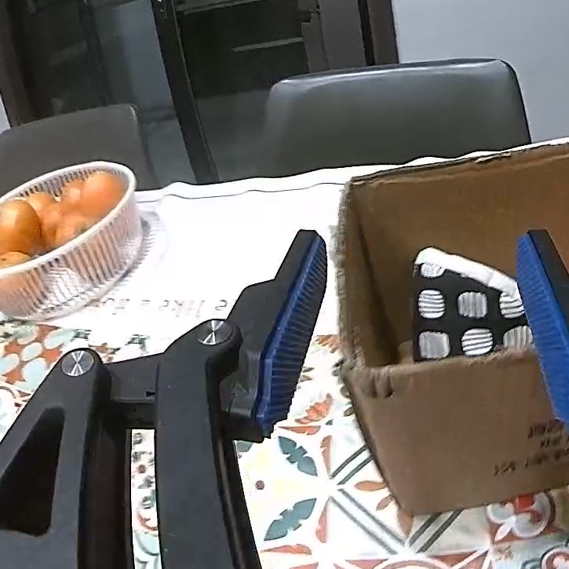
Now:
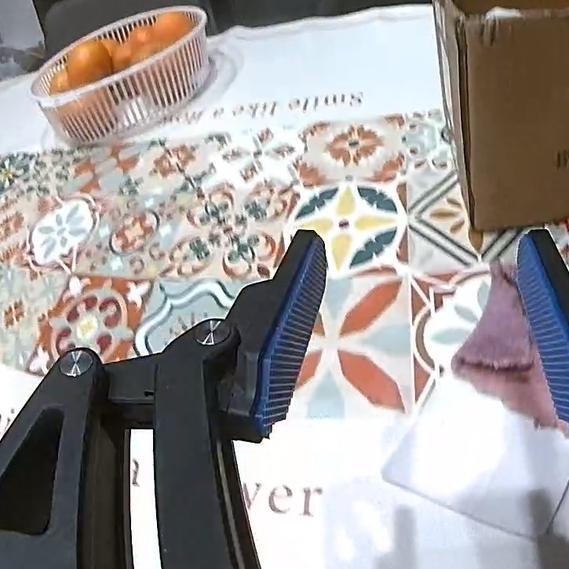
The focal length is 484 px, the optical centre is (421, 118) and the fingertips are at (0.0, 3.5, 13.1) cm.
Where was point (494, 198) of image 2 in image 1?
[422, 495]
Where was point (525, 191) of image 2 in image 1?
[459, 486]
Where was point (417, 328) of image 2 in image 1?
out of view
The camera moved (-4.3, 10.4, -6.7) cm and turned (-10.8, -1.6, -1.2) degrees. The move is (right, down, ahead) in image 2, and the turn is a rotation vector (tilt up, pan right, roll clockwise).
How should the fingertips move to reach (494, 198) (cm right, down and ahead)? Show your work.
Match in image 1: (422, 495)
Lens distortion: too large to triangulate
Depth by eye: about 29.0 cm
Right of the camera = (x - centre x) * depth / focal length = (494 - 421) * 29.0 / 484 = 4.4 cm
Down from the camera = (y - centre y) * depth / focal length = (198 - 118) * 29.0 / 484 = 4.8 cm
From the fingertips = (right, down, depth) - fingertips = (4.4, 4.8, 29.0) - (0.0, 3.5, 13.1) = (4.4, 1.3, 15.9) cm
Between the fingers? no
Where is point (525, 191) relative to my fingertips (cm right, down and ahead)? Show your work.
Match in image 1: (459, 486)
Lens distortion: too large to triangulate
Depth by eye: about 28.9 cm
Right of the camera: about 6.4 cm
Down from the camera: about 4.5 cm
From the fingertips = (right, down, depth) - fingertips = (6.4, 4.5, 28.9) - (0.0, 3.5, 13.1) = (6.4, 1.0, 15.8) cm
Between the fingers? no
